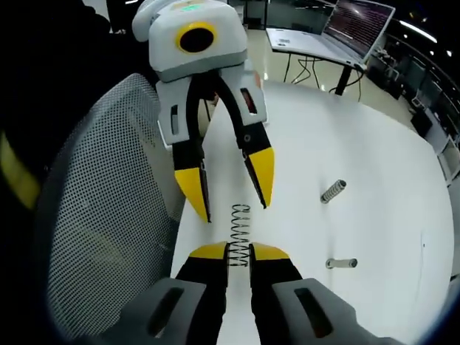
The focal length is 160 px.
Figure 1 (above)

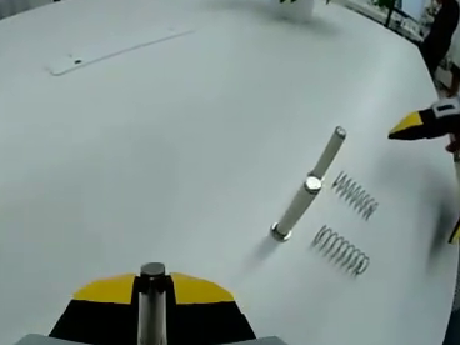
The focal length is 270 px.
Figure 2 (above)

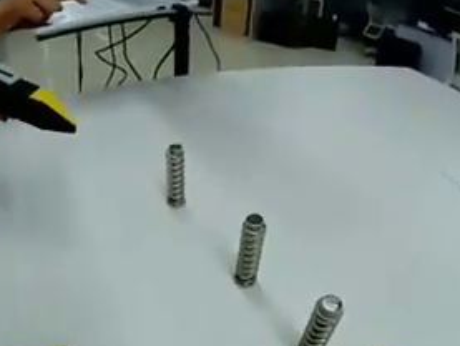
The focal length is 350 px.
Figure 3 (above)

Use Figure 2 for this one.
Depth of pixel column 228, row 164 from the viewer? The camera is 243mm from pixel column 228, row 164.
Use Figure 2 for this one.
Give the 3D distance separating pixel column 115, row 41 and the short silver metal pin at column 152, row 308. About 448mm.
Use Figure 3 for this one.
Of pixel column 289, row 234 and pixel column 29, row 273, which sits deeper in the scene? It would be pixel column 289, row 234.
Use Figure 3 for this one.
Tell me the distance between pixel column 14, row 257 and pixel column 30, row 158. Around 169mm.
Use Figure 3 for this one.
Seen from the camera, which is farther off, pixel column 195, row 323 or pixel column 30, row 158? Pixel column 30, row 158 is the farther one.
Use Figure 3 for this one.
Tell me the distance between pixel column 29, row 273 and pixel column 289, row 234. Just about 220mm.
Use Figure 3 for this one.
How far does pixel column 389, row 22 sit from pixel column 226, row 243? 4909mm or so.
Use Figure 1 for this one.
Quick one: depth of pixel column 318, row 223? Approximately 198mm.
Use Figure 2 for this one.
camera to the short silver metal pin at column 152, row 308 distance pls The short silver metal pin at column 152, row 308 sits about 110mm away.
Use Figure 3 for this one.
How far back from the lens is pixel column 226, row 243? About 282mm.
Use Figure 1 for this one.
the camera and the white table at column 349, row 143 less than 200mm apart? nope
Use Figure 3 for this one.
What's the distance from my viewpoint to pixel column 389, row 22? Roughly 4133mm.
